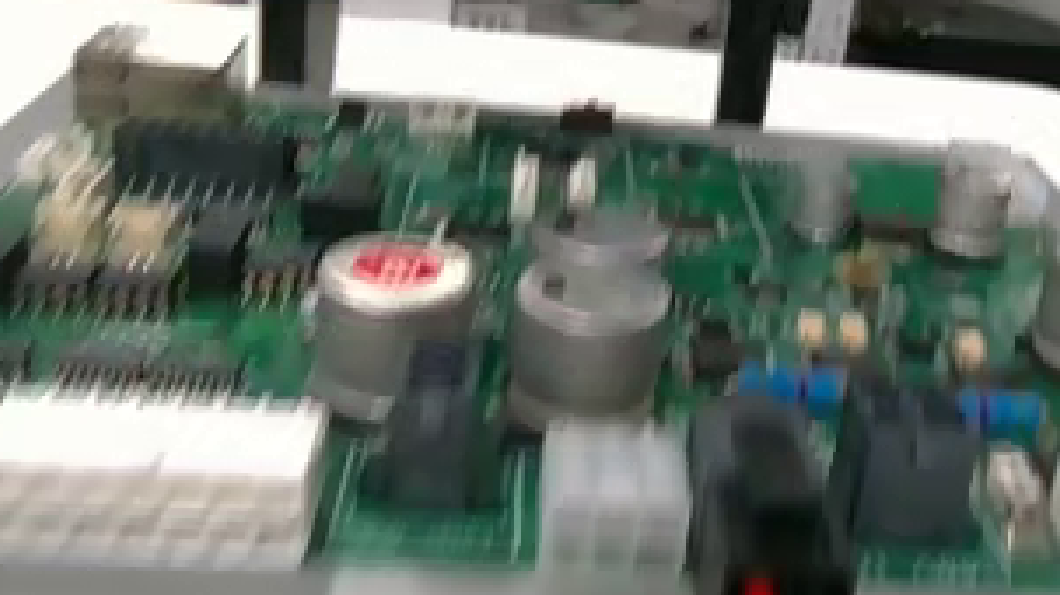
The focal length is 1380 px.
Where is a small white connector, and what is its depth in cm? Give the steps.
Location: (592, 495)
Opposite edges: (540, 498), (690, 498)
Span in pixels = 690 - 540 = 150 px
Actual span ≈ 1.5 cm
Distance = focal length · actual span / span in pixels = 1380 · 1.5 / 150 = 13.8 cm
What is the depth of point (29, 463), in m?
0.128
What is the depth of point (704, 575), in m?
0.135
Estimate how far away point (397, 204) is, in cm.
22.4
